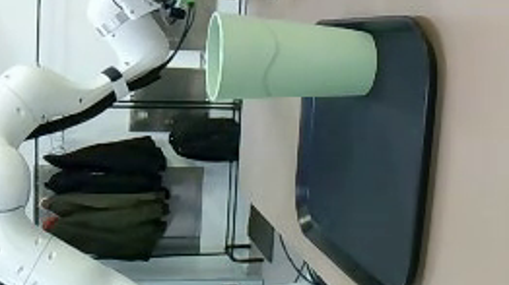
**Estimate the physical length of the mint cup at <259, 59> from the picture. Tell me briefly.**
Somewhere around 16.9 cm.

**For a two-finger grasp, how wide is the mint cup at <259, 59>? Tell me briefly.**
Looks like 6.9 cm.

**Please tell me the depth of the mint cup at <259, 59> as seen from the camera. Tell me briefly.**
Somewhere near 63.4 cm.

